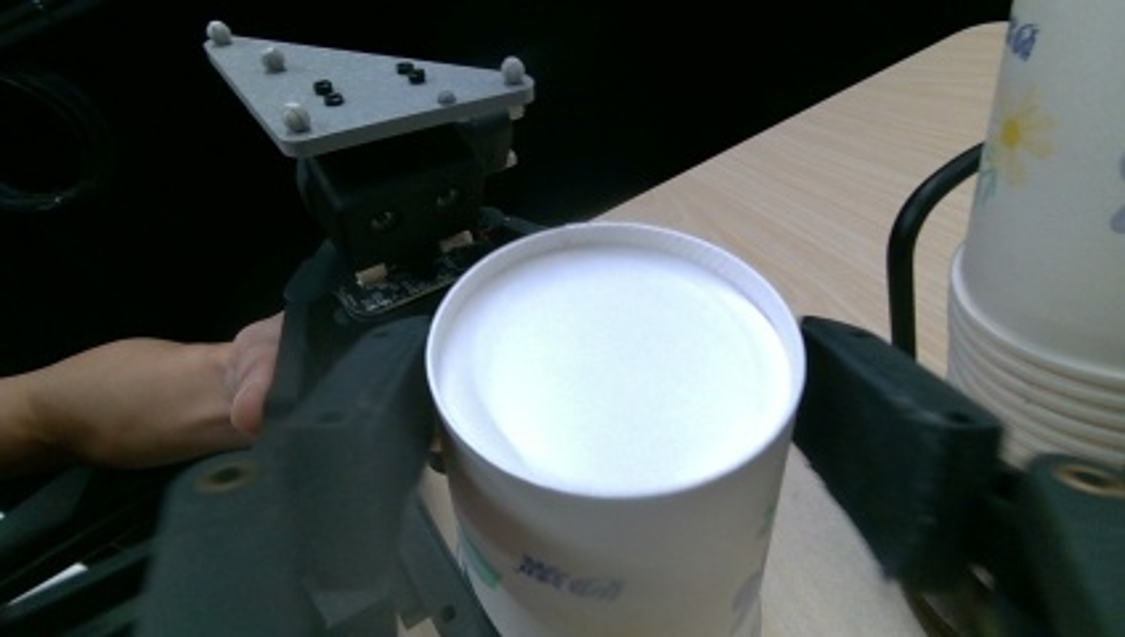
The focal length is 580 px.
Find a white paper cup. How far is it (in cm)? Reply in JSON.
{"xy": [614, 354], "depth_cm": 8.3}
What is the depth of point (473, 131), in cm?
16.6
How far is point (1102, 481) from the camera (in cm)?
6.3
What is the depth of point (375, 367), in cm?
8.2
